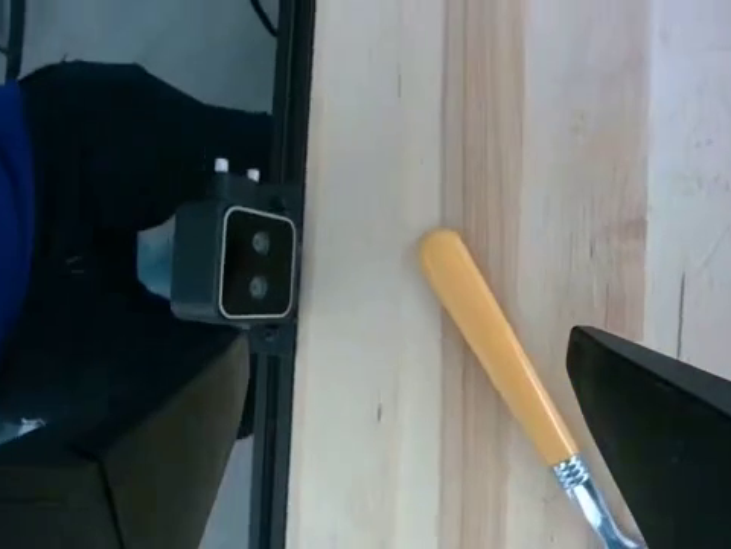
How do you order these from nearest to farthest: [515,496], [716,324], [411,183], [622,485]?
1. [622,485]
2. [716,324]
3. [515,496]
4. [411,183]

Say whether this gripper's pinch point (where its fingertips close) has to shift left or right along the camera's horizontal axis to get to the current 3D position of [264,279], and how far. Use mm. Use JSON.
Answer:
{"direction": "left", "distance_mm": 53}

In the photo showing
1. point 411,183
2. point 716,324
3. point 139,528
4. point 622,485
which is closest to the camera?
point 139,528

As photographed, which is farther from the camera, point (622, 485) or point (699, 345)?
point (699, 345)

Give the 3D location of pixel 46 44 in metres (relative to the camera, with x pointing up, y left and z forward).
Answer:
(0.786, 1.095, 1.698)

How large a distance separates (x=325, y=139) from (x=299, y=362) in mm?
101

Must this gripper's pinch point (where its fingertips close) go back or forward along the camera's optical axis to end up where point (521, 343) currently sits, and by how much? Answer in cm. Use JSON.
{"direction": "forward", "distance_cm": 7.7}

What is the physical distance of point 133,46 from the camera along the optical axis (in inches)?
60.03

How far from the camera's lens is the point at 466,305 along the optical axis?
18.9 centimetres

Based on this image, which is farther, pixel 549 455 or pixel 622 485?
pixel 549 455

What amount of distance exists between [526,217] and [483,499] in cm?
10.9

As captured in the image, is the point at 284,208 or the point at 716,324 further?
the point at 284,208

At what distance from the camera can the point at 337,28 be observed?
226mm

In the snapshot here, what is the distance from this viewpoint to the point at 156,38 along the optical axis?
4.878 ft

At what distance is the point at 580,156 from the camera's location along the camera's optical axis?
0.180 meters

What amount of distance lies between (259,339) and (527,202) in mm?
132

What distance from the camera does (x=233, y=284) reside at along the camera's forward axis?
185 millimetres

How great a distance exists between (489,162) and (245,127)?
120mm

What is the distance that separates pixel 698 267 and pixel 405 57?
0.139 m

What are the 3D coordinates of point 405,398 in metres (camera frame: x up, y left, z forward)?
(-0.051, -0.017, 0.204)

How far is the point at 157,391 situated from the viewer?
7.6cm

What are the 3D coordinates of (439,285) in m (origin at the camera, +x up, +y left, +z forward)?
(-0.004, -0.029, 0.196)

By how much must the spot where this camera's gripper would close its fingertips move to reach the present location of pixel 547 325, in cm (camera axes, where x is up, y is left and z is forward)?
(-0.1, -5.5, 7.3)

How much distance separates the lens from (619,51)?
0.176 meters

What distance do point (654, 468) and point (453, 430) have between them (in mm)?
120

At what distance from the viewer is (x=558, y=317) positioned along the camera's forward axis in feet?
0.594

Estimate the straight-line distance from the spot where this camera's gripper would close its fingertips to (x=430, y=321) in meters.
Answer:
0.093
